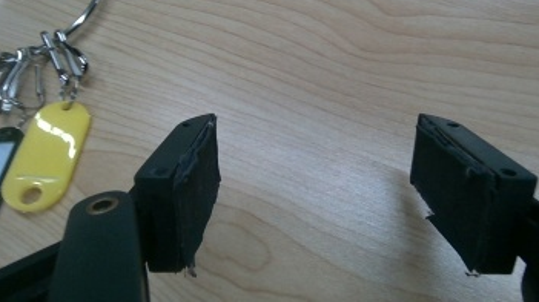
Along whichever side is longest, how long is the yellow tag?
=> ~0.046 m.
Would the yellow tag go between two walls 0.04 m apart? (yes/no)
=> Yes.
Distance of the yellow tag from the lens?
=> ~0.129 m.
